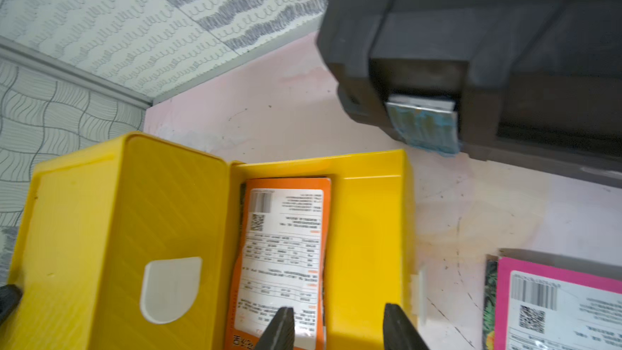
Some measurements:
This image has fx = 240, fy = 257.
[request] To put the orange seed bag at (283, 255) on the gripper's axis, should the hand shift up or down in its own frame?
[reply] Down.
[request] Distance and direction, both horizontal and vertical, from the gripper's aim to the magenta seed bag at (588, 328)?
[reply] Right by 19.6 cm and down by 9.0 cm.
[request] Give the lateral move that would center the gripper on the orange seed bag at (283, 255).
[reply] Left by 5.5 cm.
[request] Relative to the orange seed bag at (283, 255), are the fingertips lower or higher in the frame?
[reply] Lower.
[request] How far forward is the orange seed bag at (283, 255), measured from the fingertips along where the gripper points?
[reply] 12.3 cm.
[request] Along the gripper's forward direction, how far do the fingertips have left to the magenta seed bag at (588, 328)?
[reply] 5.8 cm.
